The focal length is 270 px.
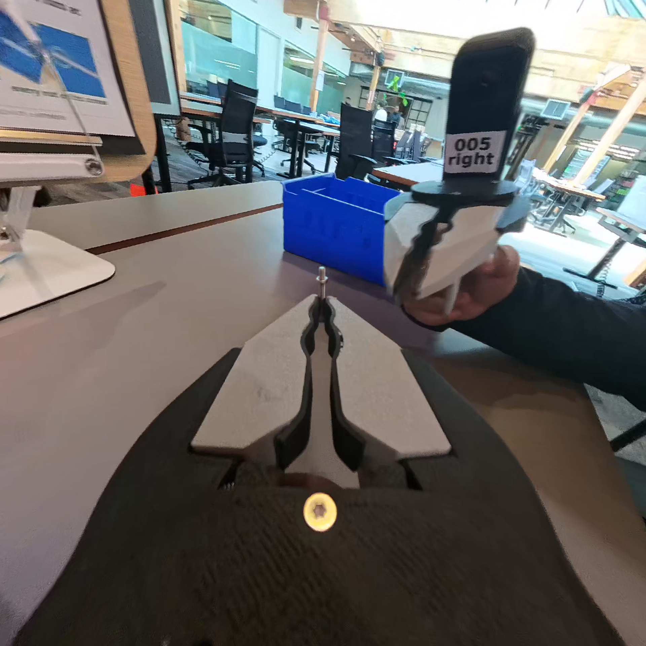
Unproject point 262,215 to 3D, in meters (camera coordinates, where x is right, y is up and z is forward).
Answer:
(-0.128, 0.226, 0.569)

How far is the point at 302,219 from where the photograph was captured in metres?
0.401

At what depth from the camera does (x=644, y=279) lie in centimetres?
315.4

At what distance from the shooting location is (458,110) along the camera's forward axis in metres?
0.190

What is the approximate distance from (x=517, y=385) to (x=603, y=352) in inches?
3.98

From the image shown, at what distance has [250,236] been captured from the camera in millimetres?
468

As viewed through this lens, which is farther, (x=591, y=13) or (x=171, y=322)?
(x=591, y=13)

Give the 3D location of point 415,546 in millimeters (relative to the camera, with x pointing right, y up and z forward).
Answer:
(16, -38, 46)

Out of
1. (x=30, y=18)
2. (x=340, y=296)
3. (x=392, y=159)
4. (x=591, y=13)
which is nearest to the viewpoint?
(x=30, y=18)

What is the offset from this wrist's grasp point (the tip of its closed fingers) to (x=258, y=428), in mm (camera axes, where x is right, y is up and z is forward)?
(-16, -41, -84)

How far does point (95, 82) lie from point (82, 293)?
18.3 centimetres

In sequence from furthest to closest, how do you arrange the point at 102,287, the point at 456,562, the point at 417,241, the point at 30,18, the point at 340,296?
the point at 340,296, the point at 102,287, the point at 30,18, the point at 417,241, the point at 456,562

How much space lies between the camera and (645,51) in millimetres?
4301

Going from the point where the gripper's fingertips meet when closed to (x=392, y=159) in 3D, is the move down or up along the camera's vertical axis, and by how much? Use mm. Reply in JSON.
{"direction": "up", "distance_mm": 1440}

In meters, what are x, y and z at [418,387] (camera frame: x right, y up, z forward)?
(0.029, -0.019, 0.081)

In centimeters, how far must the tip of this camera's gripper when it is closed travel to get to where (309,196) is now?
27.5

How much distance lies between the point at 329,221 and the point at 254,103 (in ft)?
9.877

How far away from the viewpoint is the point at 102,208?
1.450ft

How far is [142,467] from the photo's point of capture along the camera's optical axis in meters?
0.060

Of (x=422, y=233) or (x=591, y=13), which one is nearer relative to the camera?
(x=422, y=233)

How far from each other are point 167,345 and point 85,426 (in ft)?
0.272

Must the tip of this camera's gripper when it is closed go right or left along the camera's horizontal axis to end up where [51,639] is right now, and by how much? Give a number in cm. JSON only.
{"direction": "left", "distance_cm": 3.9}

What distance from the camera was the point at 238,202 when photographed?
1.984 ft

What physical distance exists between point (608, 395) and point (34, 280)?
2351 mm

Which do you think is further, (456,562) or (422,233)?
(422,233)

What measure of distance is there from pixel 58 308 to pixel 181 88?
20.903 ft

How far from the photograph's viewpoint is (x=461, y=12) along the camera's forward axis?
4797 millimetres
